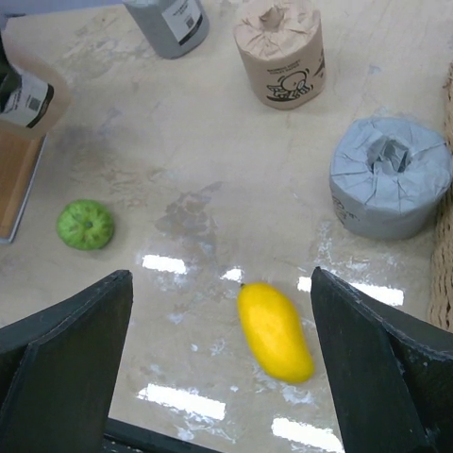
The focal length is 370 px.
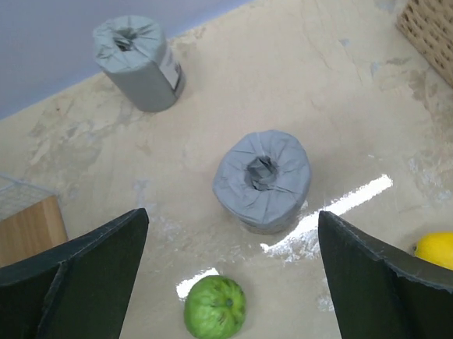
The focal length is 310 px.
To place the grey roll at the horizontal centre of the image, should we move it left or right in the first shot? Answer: left
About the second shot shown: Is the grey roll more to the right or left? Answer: left
